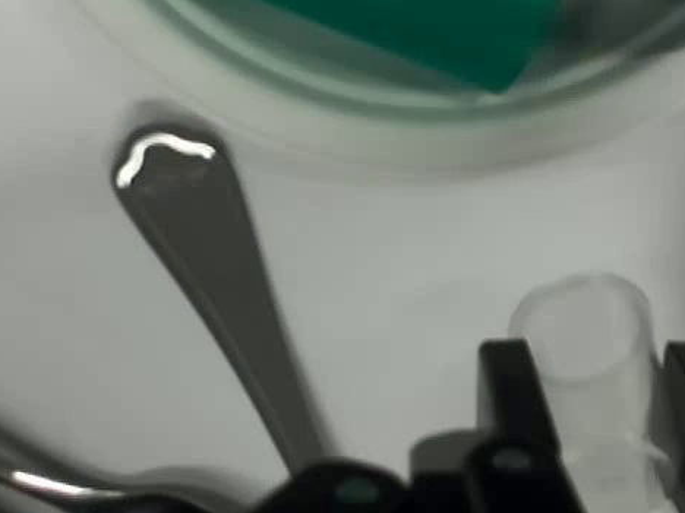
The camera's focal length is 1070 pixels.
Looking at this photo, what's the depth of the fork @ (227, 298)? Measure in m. 0.206 meters
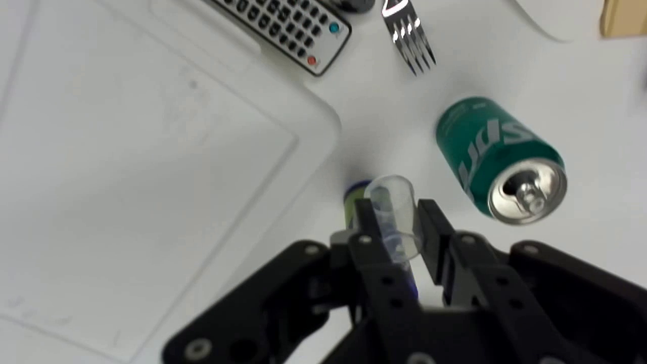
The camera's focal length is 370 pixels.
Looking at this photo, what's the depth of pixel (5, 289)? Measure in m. 0.292 meters
